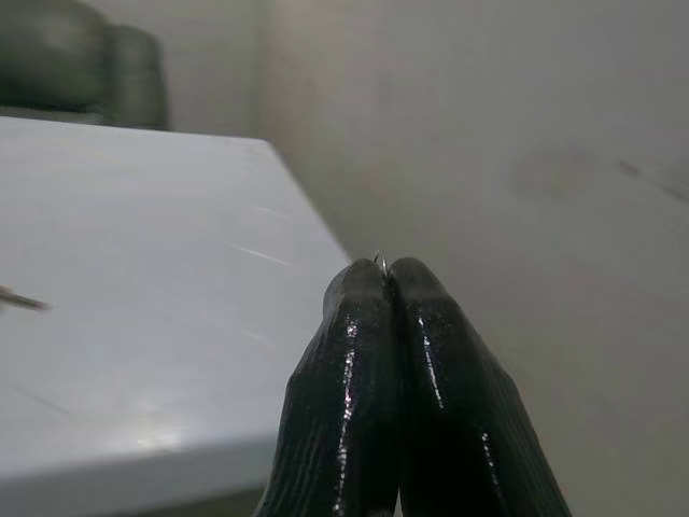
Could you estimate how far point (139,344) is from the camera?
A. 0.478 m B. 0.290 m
B. 0.290 m
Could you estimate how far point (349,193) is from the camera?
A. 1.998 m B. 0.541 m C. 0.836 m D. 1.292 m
C. 0.836 m
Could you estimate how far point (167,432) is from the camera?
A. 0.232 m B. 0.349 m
A. 0.232 m
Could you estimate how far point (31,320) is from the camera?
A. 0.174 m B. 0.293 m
B. 0.293 m
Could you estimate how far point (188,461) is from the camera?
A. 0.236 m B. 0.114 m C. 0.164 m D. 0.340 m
A. 0.236 m
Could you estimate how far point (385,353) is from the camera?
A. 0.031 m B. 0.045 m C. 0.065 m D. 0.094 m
C. 0.065 m
